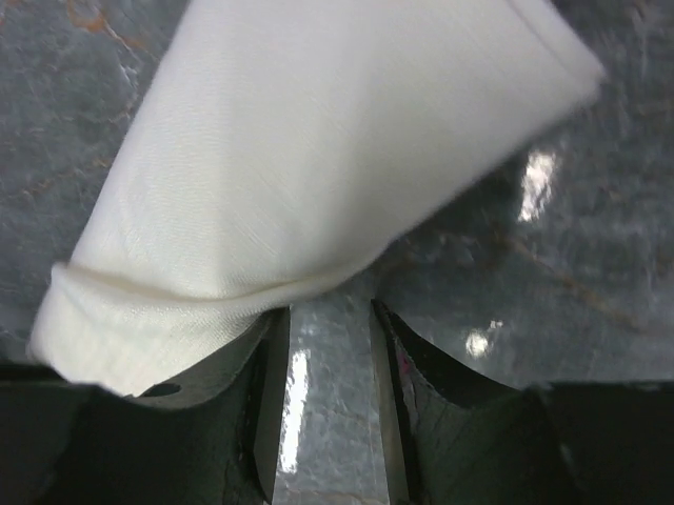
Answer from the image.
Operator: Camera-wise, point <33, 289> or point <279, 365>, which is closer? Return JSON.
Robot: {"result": "point <279, 365>"}
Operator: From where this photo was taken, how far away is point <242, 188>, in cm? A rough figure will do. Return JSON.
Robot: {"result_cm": 14}
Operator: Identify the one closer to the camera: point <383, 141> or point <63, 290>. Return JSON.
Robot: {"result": "point <383, 141>"}
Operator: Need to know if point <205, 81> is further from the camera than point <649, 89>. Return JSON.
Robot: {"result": true}
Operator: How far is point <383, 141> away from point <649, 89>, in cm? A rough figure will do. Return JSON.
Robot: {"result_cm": 7}
